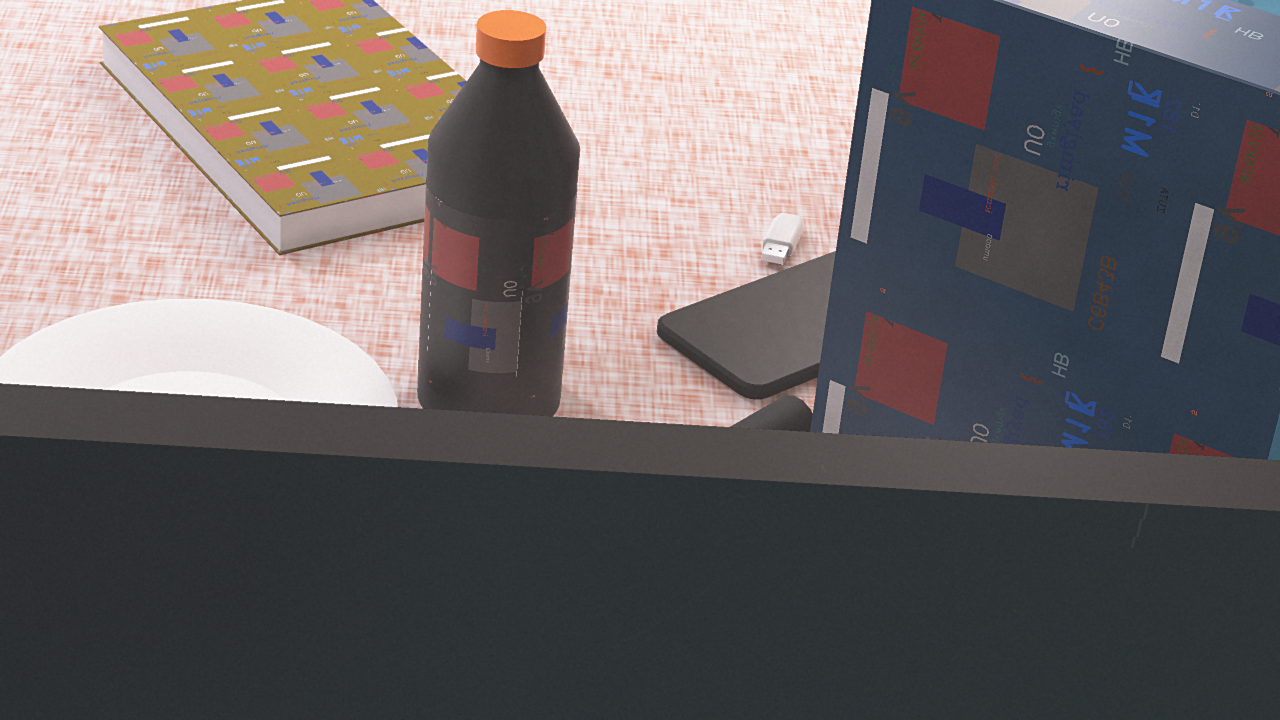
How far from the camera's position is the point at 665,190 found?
4.649 feet

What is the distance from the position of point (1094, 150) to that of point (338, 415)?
0.428 m

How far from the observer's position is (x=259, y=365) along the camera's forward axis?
1228 mm

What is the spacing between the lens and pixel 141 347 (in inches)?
48.36

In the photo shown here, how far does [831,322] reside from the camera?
1.034 metres

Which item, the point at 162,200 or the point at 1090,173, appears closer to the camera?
the point at 1090,173

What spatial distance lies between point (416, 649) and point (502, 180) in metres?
0.555

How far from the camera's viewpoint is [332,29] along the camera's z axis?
4.904 ft

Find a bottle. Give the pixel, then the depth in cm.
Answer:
(498, 232), 115.1 cm

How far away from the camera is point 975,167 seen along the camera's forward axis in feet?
3.172

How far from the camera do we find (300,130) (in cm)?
139.1

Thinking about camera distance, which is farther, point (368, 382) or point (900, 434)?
point (368, 382)

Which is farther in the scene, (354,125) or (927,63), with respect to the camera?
(354,125)

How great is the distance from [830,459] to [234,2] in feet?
3.263

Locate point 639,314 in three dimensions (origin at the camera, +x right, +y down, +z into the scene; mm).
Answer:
(0, -23, 1308)

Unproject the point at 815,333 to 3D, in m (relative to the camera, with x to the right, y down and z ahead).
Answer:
(0.086, -0.013, 1.291)

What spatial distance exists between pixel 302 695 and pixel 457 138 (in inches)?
22.15

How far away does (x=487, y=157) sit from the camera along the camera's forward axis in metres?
1.137
